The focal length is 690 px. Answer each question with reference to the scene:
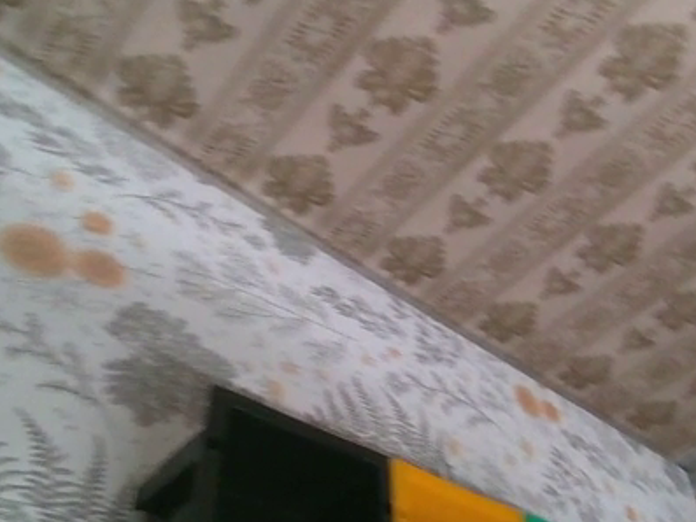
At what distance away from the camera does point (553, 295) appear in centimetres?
71.8

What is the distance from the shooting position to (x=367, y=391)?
54.8cm

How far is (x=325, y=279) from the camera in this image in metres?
0.60

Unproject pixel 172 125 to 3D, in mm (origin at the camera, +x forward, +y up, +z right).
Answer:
(592, 113, -146)

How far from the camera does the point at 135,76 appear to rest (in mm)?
565

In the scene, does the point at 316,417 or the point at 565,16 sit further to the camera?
the point at 565,16

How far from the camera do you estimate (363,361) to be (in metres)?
0.57

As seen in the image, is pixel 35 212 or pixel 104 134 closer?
pixel 35 212

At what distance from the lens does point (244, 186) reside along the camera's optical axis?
63.2 cm

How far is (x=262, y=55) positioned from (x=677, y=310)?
51.2cm

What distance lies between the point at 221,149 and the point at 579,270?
0.37m

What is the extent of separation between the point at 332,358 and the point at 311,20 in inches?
10.22

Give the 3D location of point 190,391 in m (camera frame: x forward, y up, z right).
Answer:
(0.434, -0.083, -0.100)

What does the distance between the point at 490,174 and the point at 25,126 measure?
0.37m

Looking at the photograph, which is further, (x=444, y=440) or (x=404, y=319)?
(x=404, y=319)

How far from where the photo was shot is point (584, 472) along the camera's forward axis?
700mm

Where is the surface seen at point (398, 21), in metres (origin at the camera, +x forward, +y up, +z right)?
(0.532, 0.180, 0.039)

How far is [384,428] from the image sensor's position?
0.53 m

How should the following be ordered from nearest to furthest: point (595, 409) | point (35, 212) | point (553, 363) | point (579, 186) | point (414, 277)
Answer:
point (35, 212) → point (579, 186) → point (414, 277) → point (553, 363) → point (595, 409)

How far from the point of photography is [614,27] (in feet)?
1.74

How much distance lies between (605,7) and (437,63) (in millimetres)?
132

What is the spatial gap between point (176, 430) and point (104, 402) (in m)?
0.04

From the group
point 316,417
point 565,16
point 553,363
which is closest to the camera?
point 316,417
